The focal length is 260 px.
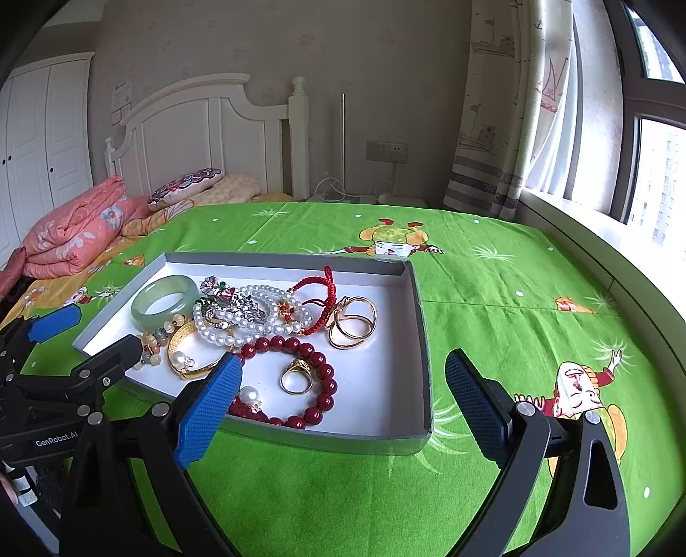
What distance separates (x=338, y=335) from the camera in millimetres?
202

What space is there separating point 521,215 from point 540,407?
58.1 centimetres

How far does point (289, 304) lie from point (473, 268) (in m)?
0.22

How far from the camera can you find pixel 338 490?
0.355 feet

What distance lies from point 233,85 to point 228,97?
6.8cm

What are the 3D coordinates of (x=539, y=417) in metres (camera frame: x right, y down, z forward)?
(0.059, 0.041, 0.056)

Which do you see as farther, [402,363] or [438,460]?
[402,363]

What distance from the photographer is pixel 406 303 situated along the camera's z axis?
221 mm

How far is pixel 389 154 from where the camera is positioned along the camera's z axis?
1.04m

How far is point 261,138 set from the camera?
40.89 inches

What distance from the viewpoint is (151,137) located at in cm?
106.2

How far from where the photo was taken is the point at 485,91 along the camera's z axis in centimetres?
58.6

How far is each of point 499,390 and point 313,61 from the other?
4.216 feet

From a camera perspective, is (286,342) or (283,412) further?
(286,342)

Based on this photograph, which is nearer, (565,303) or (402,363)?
(402,363)

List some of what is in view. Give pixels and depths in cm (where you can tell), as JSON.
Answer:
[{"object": "grey box tray", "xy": [422, 343], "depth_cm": 16.2}, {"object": "dark red bead bracelet", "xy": [317, 369]}, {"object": "window sill", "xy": [600, 232]}, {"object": "pearl necklace", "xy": [246, 324]}, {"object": "gold bangle", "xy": [189, 351]}, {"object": "red cord bracelet", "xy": [320, 296]}]

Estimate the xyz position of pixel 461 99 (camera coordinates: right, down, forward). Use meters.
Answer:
(0.496, -0.785, 0.843)

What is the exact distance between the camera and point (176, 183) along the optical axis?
0.88 m
